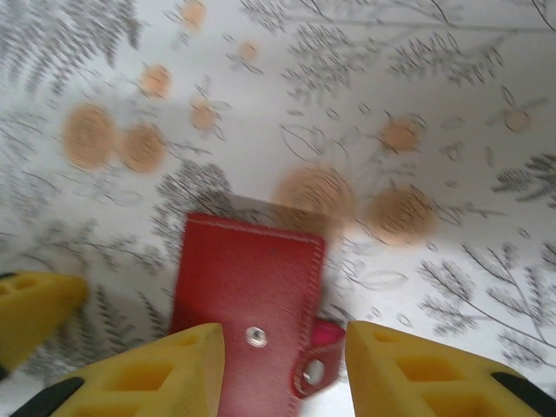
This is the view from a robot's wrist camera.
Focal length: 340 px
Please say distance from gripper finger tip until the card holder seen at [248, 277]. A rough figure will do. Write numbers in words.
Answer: Three inches.
